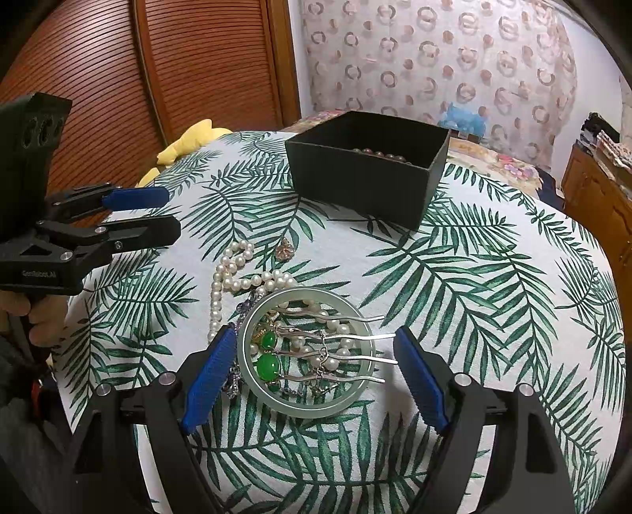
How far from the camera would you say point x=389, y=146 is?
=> 25.5 cm or so.
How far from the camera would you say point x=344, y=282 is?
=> 16.1 cm or so.
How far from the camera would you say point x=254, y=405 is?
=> 11.3 cm or so.
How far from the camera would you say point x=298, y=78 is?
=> 181.5 cm or so.
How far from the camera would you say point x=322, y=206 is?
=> 21.8 cm or so.
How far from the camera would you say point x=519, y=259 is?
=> 15.3 cm or so.
